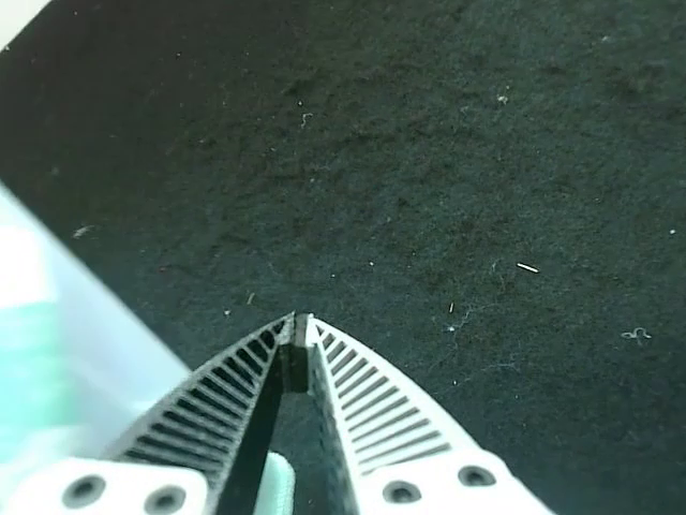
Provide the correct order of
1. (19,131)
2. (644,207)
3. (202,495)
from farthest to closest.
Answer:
1. (19,131)
2. (644,207)
3. (202,495)

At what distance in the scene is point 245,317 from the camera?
24.1 centimetres

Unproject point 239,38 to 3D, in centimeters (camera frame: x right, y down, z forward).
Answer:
(-6.9, -14.6, 32.4)

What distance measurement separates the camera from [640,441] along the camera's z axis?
0.169 meters

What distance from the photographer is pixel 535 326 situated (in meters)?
0.194

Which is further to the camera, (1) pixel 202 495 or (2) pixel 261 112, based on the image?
(2) pixel 261 112

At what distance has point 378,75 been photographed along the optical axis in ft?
0.887

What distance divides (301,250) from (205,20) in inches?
8.11

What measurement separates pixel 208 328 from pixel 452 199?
0.449ft

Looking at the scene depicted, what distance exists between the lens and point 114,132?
13.18 inches

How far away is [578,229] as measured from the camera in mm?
202

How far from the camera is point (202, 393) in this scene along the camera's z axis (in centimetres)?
10.0

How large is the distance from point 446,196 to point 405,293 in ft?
0.166

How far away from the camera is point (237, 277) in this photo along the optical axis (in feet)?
0.826

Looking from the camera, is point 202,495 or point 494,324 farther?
point 494,324

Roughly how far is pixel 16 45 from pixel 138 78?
16.5 cm

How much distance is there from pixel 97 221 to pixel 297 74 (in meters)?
0.155

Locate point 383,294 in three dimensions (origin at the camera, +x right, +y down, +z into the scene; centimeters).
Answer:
(1.8, 1.7, 22.1)

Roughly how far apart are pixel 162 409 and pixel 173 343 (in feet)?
0.545

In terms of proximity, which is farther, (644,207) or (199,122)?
(199,122)

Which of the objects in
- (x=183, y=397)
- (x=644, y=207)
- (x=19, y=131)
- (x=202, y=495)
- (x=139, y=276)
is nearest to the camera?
(x=202, y=495)

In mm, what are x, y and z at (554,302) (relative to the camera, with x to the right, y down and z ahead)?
(85, 18, 195)

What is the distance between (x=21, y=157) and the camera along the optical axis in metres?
0.365
